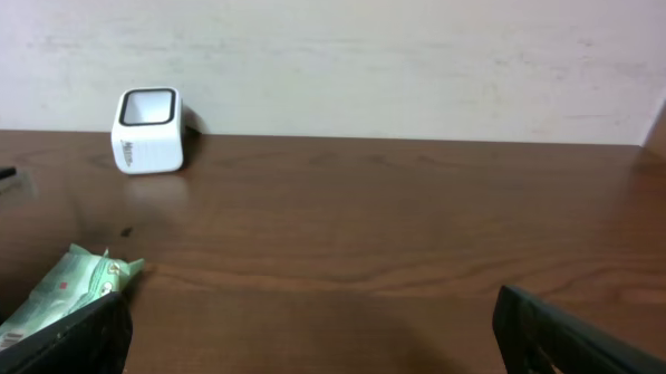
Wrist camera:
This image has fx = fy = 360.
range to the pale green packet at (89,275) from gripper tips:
0.27 m.
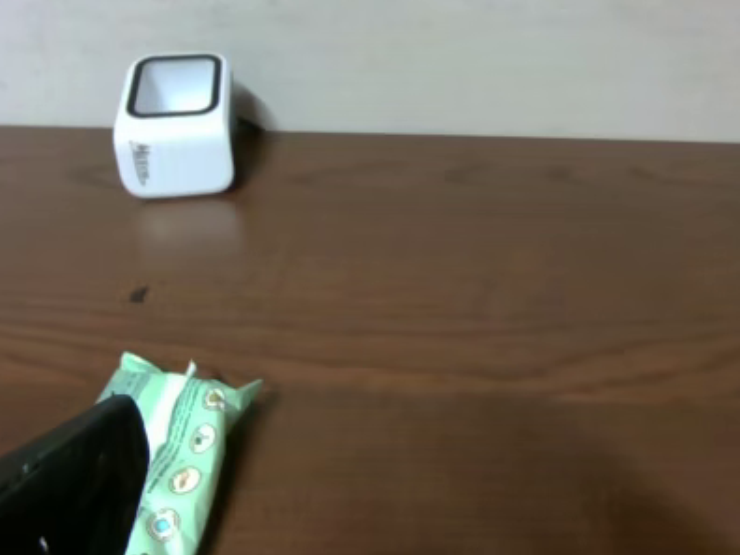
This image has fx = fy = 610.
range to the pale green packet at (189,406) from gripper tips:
0.21 m.
